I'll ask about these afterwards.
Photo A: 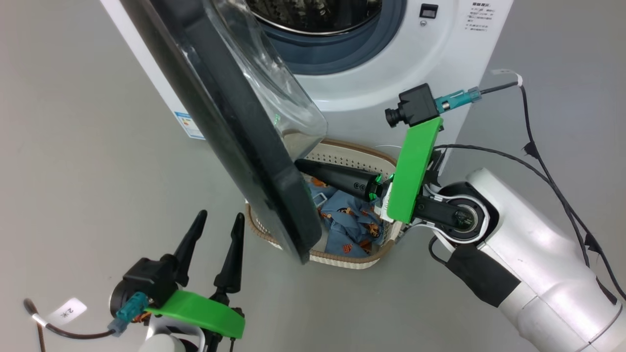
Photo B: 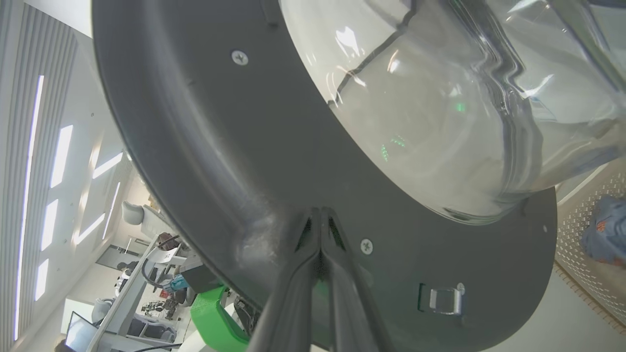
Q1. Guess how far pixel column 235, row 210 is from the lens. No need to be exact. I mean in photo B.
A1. around 11 cm

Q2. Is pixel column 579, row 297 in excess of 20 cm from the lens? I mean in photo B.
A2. yes

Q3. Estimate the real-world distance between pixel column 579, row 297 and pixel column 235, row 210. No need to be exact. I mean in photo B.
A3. around 55 cm

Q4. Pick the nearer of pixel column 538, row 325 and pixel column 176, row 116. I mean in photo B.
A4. pixel column 176, row 116

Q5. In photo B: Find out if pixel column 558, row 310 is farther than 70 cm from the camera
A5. no

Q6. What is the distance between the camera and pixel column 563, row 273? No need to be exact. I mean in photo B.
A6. around 39 cm

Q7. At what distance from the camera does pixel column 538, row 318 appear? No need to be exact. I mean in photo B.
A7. around 39 cm

